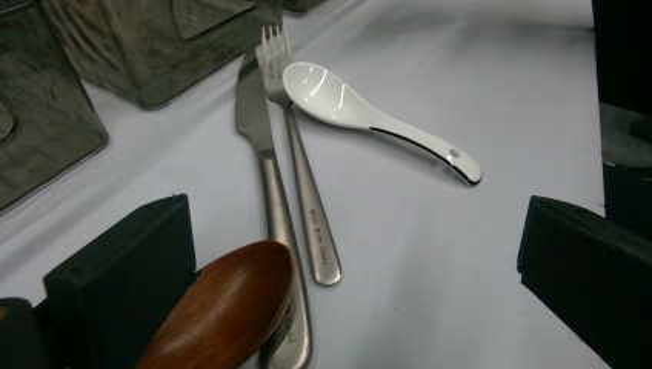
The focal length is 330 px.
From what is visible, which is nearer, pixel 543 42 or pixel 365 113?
pixel 365 113

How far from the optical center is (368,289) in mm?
144

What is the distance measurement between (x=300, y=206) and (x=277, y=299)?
0.057 metres

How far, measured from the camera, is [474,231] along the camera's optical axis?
6.66 inches

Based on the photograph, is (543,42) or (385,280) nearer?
(385,280)

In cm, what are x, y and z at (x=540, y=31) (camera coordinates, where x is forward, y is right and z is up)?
(34.3, 22.2, 15.9)

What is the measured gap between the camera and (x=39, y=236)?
5.87 inches

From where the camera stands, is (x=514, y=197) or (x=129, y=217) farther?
(x=514, y=197)

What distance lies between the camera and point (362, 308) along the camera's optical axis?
0.139 m

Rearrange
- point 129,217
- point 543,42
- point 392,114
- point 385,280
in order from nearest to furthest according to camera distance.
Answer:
point 129,217
point 385,280
point 392,114
point 543,42

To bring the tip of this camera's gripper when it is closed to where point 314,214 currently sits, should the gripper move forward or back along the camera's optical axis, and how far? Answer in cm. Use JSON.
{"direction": "forward", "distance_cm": 5.1}

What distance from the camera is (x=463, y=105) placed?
0.801 feet

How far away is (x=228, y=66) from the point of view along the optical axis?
250 mm

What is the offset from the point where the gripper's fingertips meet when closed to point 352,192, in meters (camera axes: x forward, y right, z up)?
(0.066, 0.005, 0.003)

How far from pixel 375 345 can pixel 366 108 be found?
139mm

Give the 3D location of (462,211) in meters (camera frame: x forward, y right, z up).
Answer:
(0.178, 0.072, -0.014)

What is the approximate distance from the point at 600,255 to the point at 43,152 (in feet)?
0.703

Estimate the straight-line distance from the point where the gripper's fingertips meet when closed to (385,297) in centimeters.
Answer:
5.3

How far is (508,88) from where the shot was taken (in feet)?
0.865

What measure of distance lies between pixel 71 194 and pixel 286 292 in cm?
12.5

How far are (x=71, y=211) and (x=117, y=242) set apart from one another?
4.91 inches

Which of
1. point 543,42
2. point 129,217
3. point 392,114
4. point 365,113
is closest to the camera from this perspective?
point 129,217

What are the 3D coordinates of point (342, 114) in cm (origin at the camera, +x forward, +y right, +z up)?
(20.6, 1.0, 4.3)

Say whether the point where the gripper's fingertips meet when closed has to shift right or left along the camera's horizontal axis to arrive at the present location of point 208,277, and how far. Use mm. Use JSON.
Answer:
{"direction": "left", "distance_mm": 52}

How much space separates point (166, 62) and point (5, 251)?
0.127m

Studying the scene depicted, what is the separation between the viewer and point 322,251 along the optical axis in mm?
152

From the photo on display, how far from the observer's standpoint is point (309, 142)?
20.4cm
